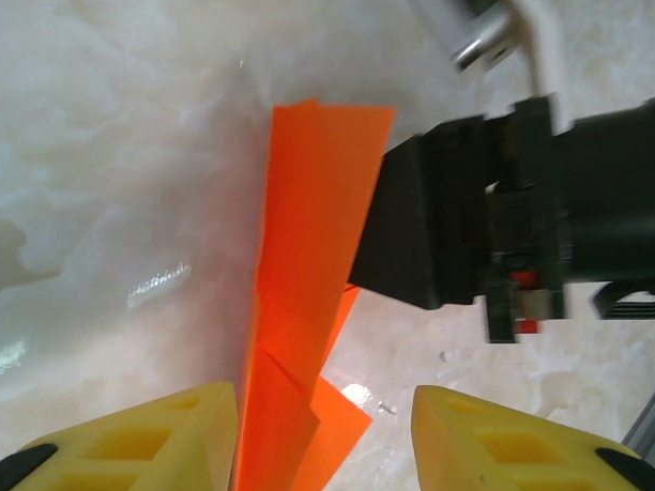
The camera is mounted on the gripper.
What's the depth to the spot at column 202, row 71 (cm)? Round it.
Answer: 18
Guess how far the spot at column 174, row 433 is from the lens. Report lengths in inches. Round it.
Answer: 3
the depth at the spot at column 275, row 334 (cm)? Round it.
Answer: 16
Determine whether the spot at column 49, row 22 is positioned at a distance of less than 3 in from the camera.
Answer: no
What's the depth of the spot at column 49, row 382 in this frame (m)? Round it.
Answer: 0.14
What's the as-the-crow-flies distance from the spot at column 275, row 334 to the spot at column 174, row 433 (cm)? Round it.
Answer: 9
